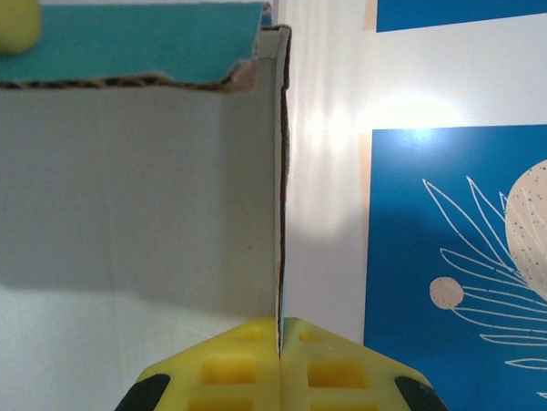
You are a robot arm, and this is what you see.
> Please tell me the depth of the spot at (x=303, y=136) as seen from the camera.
In camera coordinates, the spot at (x=303, y=136) has a depth of 0.466 metres.
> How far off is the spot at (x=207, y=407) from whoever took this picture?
The camera sees the spot at (x=207, y=407) at a depth of 0.061 metres.
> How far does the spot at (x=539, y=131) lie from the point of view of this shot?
In this image, the depth of the spot at (x=539, y=131) is roughly 0.381 metres.
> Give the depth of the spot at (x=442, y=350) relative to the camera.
From where the picture was taken, the spot at (x=442, y=350) is about 0.396 metres away.
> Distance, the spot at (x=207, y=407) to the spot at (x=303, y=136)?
The spot at (x=207, y=407) and the spot at (x=303, y=136) are 0.427 metres apart.
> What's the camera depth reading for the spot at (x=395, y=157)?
From the viewpoint of this photo, the spot at (x=395, y=157) is 0.428 metres away.
